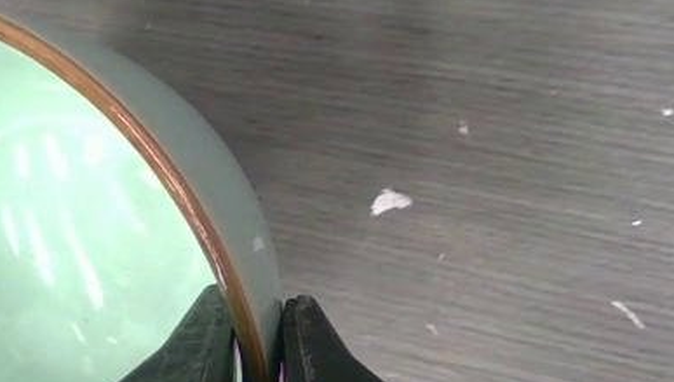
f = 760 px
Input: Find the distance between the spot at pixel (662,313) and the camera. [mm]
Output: 188
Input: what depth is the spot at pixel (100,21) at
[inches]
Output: 8
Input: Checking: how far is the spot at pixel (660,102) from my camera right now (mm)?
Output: 174
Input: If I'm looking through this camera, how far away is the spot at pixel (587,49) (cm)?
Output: 17
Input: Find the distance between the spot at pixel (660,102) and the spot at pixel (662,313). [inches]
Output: 2
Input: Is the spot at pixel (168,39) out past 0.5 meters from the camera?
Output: No
